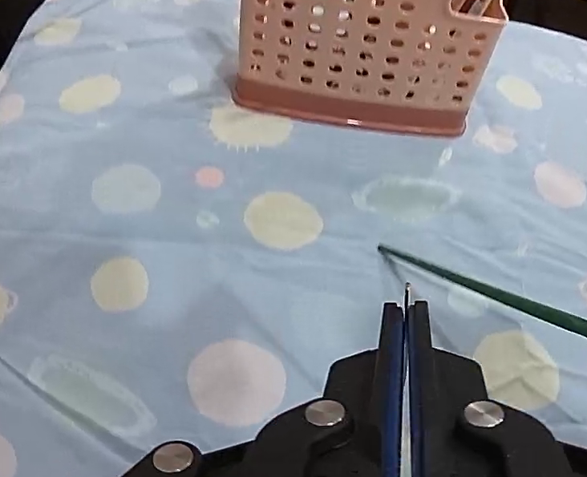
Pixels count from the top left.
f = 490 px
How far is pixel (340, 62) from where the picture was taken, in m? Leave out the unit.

0.32

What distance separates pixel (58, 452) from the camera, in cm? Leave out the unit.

20

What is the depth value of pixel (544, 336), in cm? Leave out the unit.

26

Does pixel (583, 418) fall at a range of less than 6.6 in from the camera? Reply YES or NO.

NO

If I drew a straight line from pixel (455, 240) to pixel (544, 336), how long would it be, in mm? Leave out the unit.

83

